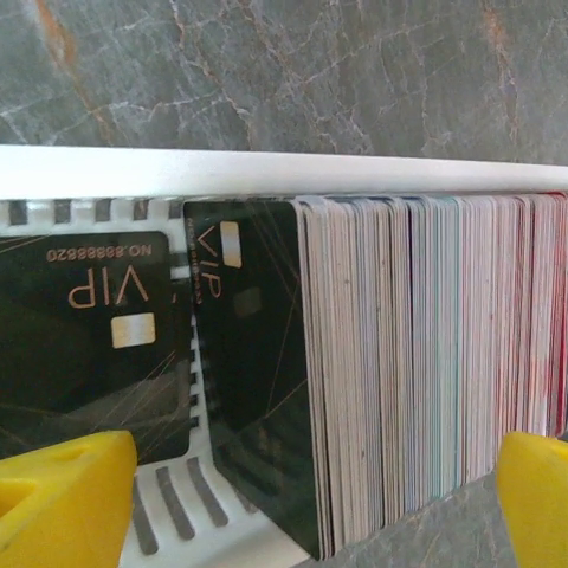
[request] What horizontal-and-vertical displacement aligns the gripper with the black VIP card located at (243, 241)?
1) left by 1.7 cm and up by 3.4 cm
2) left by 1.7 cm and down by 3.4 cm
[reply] 1)
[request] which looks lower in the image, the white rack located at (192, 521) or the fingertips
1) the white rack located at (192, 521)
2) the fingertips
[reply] 1)
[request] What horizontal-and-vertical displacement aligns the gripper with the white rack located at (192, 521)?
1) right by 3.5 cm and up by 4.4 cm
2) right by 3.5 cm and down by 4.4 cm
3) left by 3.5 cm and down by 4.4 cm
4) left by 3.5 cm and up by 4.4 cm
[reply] 3)
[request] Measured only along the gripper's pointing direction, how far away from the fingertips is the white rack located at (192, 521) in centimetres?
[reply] 1.7 cm.
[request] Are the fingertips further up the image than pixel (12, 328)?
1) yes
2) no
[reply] 2)
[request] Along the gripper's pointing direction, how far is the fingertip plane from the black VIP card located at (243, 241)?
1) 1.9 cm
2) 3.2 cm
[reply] 2)
